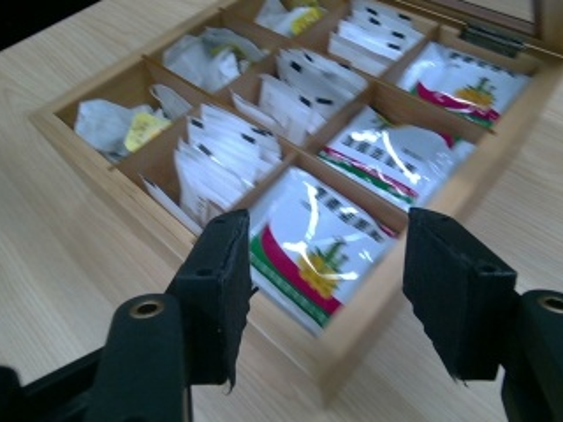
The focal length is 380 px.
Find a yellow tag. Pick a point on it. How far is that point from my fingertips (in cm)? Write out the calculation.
Where the fingertips would meet: pixel (327, 233), depth ≈ 11.2 cm
Yellow tag: pixel (143, 123), depth ≈ 23.4 cm
Ahead = object depth − fingertip depth = 23.4 − 11.2 = 12.2 cm
Right of the fingertips ≈ -10.3 cm
Down from the fingertips ≈ -6.0 cm
Distance = √(ahead² + right² + down²) = √(12.2² + (-10.3)² + (-6.0)²) = 17.1 cm
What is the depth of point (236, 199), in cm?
18.8
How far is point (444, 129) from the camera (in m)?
0.207
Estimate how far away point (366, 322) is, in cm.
14.4
